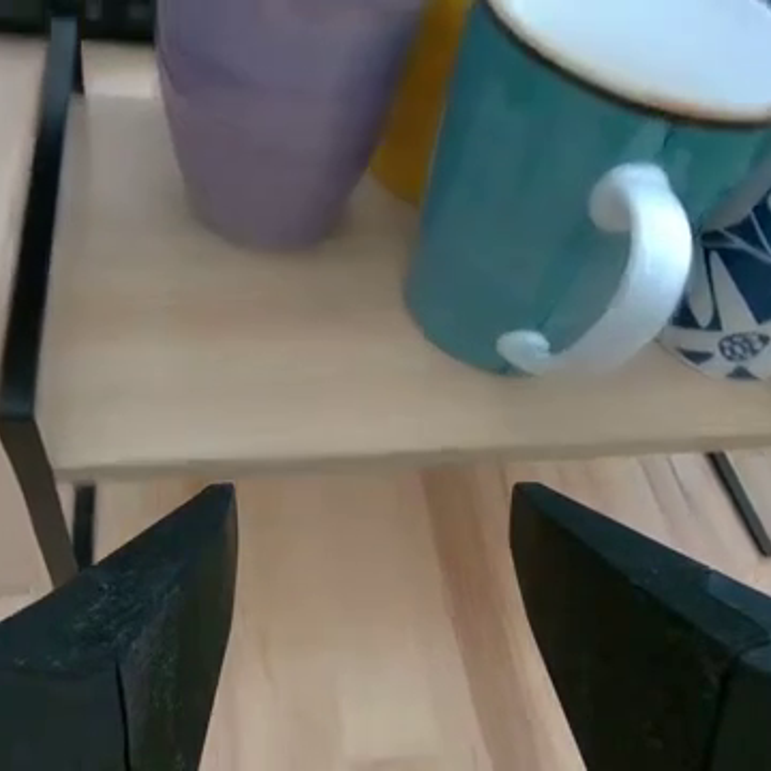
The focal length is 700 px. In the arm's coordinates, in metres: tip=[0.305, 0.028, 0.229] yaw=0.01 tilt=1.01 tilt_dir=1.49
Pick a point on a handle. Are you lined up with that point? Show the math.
Handle: at (632, 202)
Where the gripper would land if lowered vertically: (262, 763)
Offset right in the picture ≈ 0.068 m
Offset up in the picture ≈ 0.088 m
Picture right, in the arm's axes = (cos(yaw), sin(yaw)) = (cos(0.01), sin(0.01)) = (1.000, 0.010)
Picture up, in the arm's axes = (-sin(yaw), cos(yaw)) = (-0.010, 1.000)
Move = offset right × picture right + offset up × picture up = 0.068 × (1.000, 0.010) + 0.088 × (-0.010, 1.000) = (0.067, 0.089) m
Goal = tip + move = (0.305, 0.028) + (0.067, 0.089) = (0.372, 0.117) m
Distance to move = √(0.067² + 0.089²) = 0.111 m
Lined up (within 0.02 m)? 0.111 ≥ 0.02, so no
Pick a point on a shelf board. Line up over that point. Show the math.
Shelf board: at (238, 363)
Where the gripper would land if lowered vertically: (262, 763)
Offset right in the picture ≈ -0.026 m
Offset up in the picture ≈ 0.105 m
Picture right, in the arm's axes = (cos(yaw), sin(yaw)) = (cos(0.01), sin(0.01)) = (1.000, 0.010)
Picture up, in the arm's axes = (-sin(yaw), cos(yaw)) = (-0.010, 1.000)
Move = offset right × picture right + offset up × picture up = -0.026 × (1.000, 0.010) + 0.105 × (-0.010, 1.000) = (-0.027, 0.105) m
Goal = tip + move = (0.305, 0.028) + (-0.027, 0.105) = (0.278, 0.133) m
Distance to move = √((-0.027)² + 0.105²) = 0.108 m
Lined up already (within 0.02 m)? 0.108 ≥ 0.02, so no
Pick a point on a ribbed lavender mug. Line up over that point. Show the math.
Ribbed lavender mug: at (281, 67)
Where the gripper would land if lowered vertically: (262, 763)
Offset right in the picture ≈ -0.020 m (measured in the arm's xy plane; from this camera angle, the point appears right of the landing spot)
Offset up in the picture ≈ 0.157 m
Picture right, in the arm's axes = (cos(yaw), sin(yaw)) = (cos(0.01), sin(0.01)) = (1.000, 0.010)
Picture up, in the arm's axes = (-sin(yaw), cos(yaw)) = (-0.010, 1.000)
Move = offset right × picture right + offset up × picture up = -0.020 × (1.000, 0.010) + 0.157 × (-0.010, 1.000) = (-0.022, 0.157) m
Goal = tip + move = (0.305, 0.028) + (-0.022, 0.157) = (0.283, 0.185) m
Distance to move = √((-0.022)² + 0.157²) = 0.159 m
Lined up already (within 0.02 m)? 0.159 ≥ 0.02, so no
